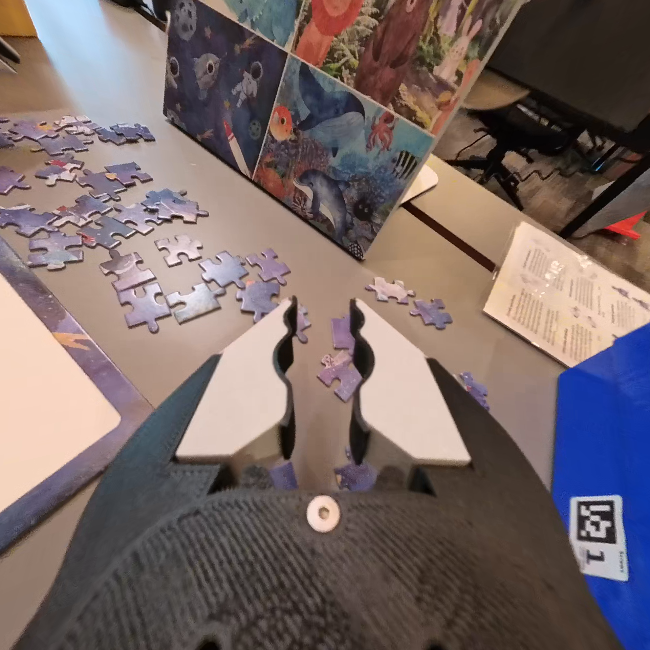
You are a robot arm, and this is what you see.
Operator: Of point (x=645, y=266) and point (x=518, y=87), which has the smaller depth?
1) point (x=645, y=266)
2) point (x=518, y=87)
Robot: 2
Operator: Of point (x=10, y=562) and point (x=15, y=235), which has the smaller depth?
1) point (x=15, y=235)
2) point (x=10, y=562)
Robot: 2
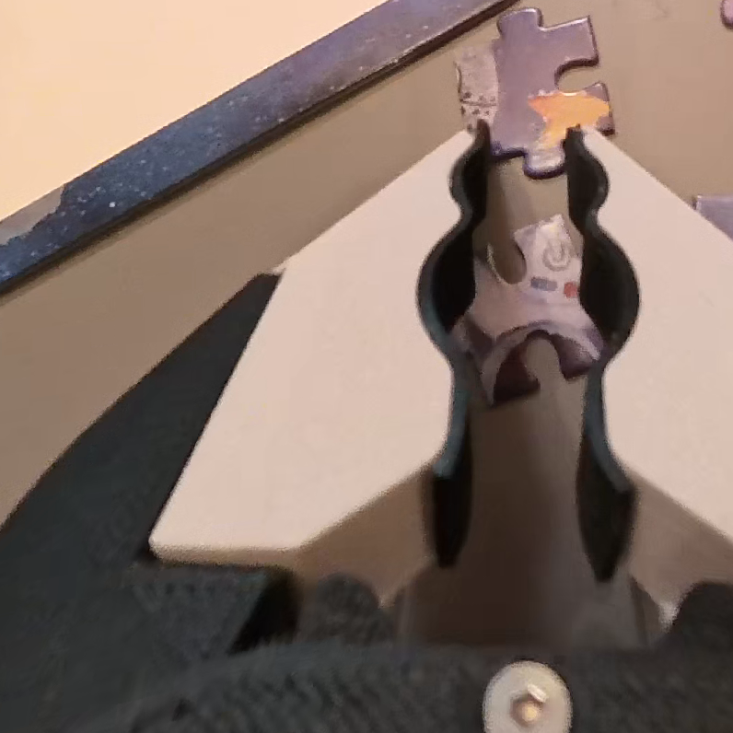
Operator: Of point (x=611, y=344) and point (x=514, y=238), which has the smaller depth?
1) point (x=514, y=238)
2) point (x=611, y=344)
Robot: 2
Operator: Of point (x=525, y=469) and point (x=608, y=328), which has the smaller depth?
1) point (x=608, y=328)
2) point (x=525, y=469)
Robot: 1
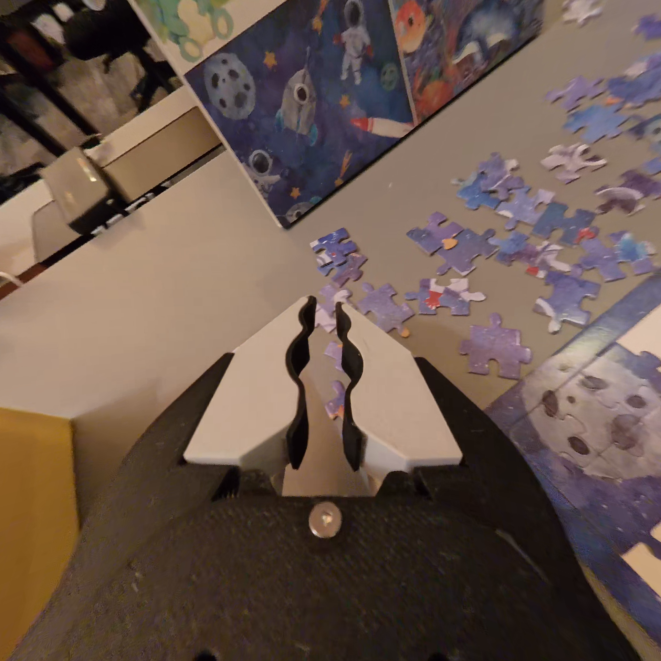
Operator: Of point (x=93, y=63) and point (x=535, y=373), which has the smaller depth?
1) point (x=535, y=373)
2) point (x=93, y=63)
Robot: 1
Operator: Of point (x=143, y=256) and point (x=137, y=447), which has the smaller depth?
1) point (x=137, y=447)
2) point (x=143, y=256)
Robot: 1
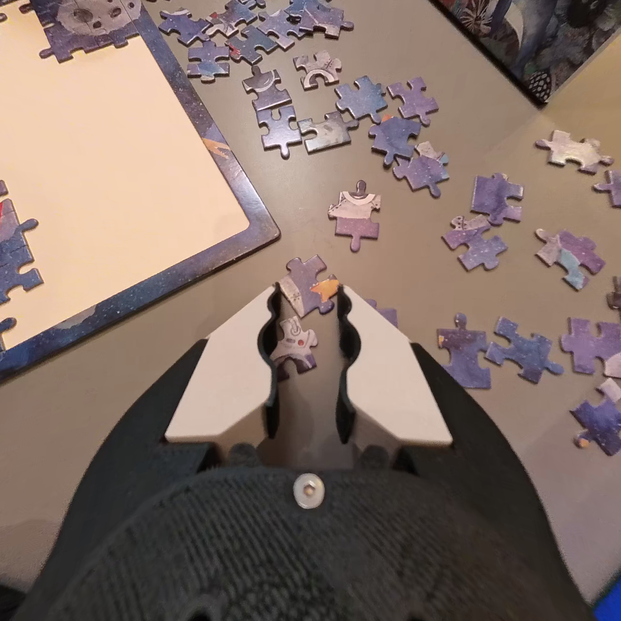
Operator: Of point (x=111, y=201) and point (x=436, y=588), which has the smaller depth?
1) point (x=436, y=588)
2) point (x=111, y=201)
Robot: 1
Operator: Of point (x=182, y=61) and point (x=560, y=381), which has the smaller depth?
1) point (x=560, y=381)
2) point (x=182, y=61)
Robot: 1
